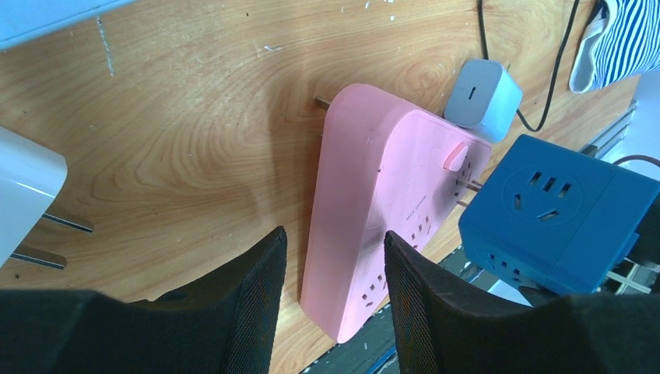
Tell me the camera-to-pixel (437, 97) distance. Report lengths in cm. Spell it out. Twenty-one centimetres
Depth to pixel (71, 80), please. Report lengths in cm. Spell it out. Nine centimetres
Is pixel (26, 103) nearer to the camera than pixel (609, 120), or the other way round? Pixel (26, 103)
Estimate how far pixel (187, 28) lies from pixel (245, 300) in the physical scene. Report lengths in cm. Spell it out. Nine centimetres
